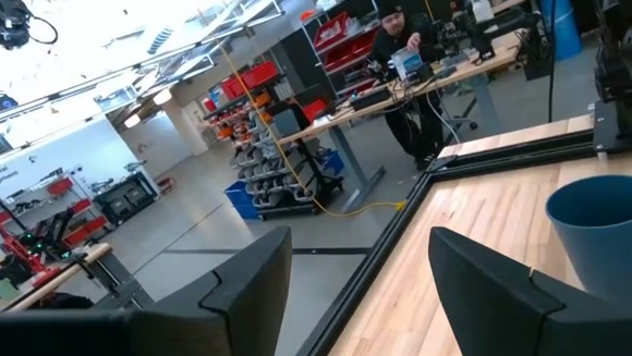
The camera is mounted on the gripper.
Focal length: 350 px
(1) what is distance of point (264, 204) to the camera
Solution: The camera is 3.93 m from point (264, 204).
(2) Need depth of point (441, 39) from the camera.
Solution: 2.15 m from the camera.
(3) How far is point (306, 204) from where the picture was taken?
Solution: Depth: 3.52 m.
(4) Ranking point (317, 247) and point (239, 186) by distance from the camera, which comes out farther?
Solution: point (239, 186)
